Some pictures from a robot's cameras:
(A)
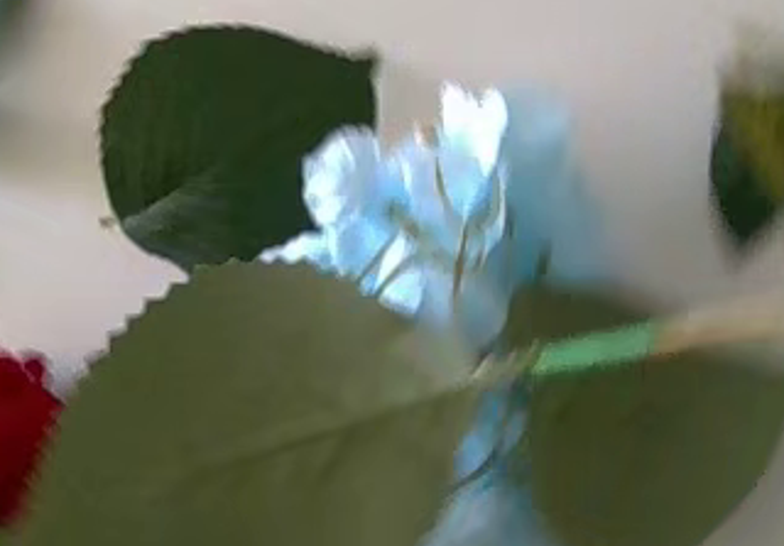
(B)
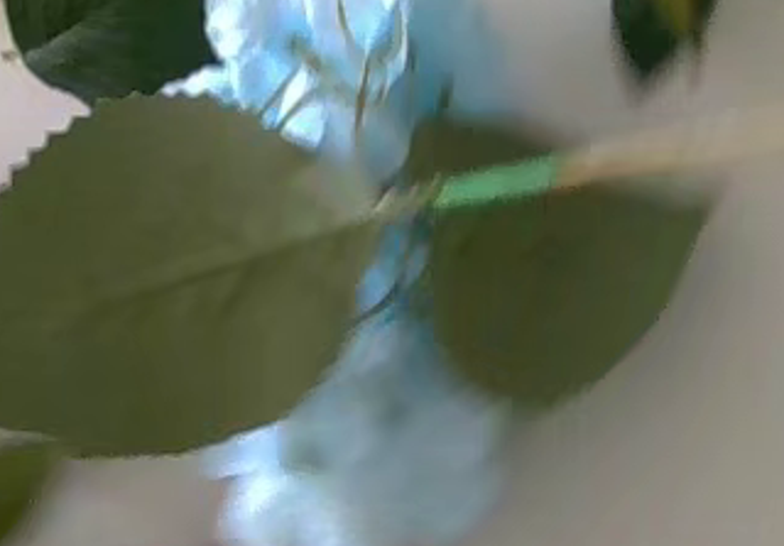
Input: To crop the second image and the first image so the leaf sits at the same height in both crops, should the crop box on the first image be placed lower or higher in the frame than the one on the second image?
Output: Lower
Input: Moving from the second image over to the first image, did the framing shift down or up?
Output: Up
